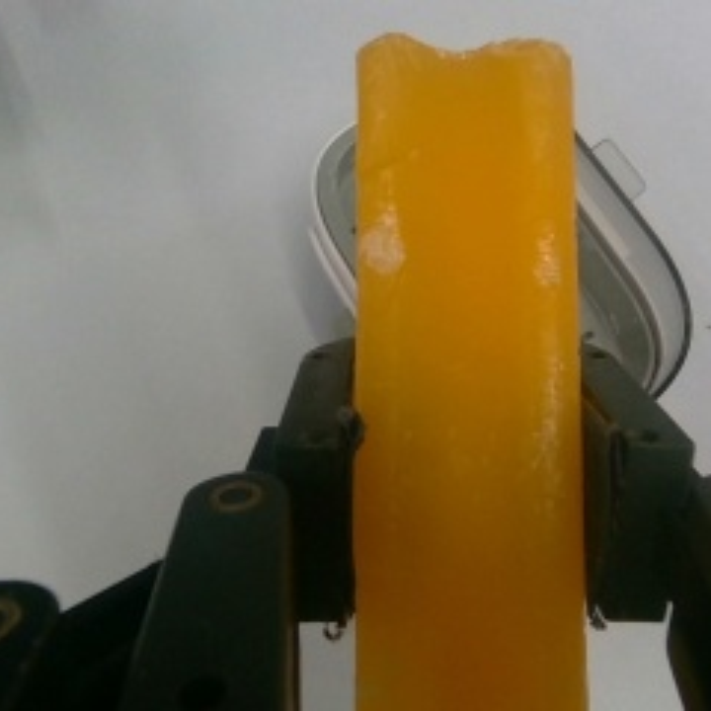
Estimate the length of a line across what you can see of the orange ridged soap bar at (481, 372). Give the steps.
Physical size ~ 2.9 cm
Edges: (356, 375), (578, 371)
Apparent size = sqrt((578 - 356)**2 + (375 - 371)**2) = 222 px
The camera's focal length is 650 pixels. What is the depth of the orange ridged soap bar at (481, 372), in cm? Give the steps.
Depth = focal length * physical size / apparent size = 650 * 2.9 / 222 = 8.5 cm
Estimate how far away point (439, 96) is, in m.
0.085
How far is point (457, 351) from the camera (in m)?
0.082
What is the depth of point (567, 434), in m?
0.082
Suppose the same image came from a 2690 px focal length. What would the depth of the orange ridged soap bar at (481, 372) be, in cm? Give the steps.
Depth = focal length * physical size / apparent size = 2690 * 2.9 / 222 = 35.1 cm
